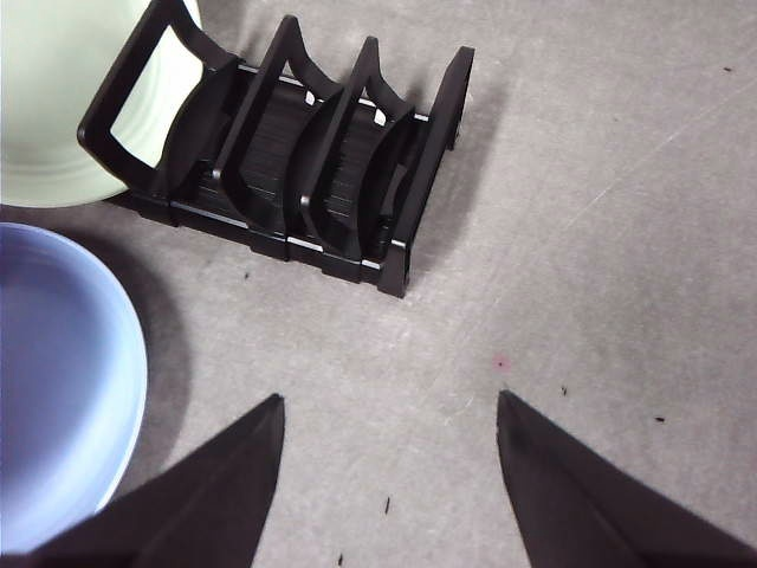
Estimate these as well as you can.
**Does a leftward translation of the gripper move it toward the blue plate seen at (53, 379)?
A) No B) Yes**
B

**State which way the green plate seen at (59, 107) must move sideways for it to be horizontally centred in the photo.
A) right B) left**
A

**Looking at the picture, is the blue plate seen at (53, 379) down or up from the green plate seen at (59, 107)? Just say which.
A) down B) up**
A

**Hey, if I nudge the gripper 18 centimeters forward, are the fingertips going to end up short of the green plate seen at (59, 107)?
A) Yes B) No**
A

